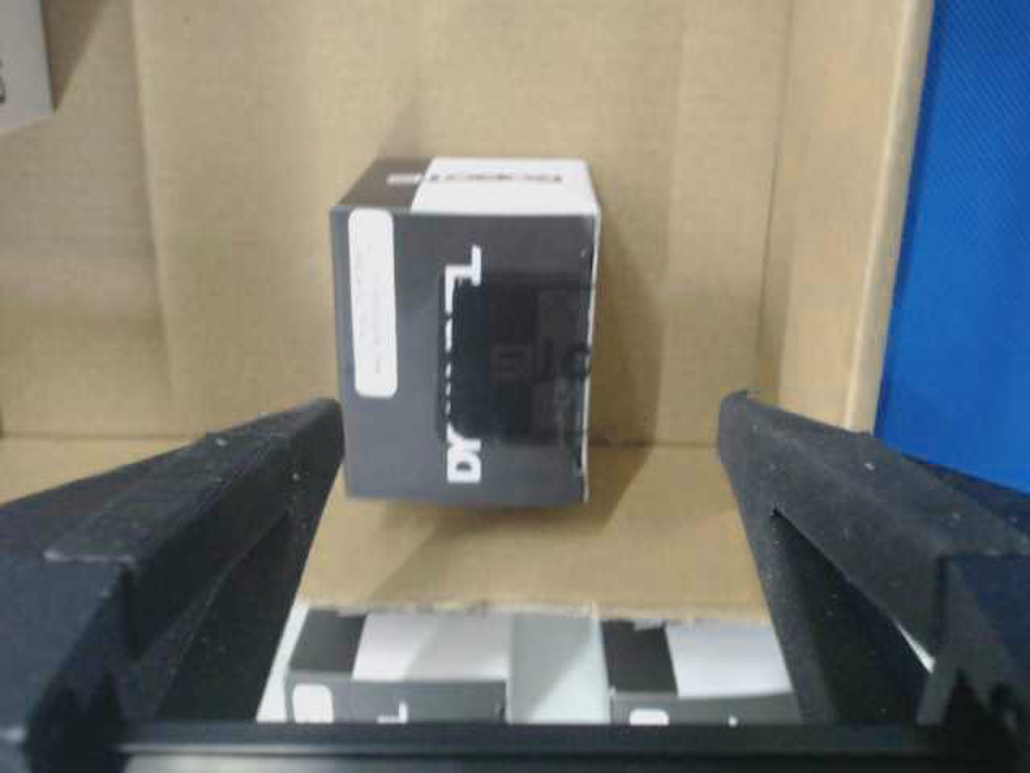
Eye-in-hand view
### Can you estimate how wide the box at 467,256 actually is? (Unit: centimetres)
4.6

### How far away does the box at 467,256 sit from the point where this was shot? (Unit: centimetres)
18.2

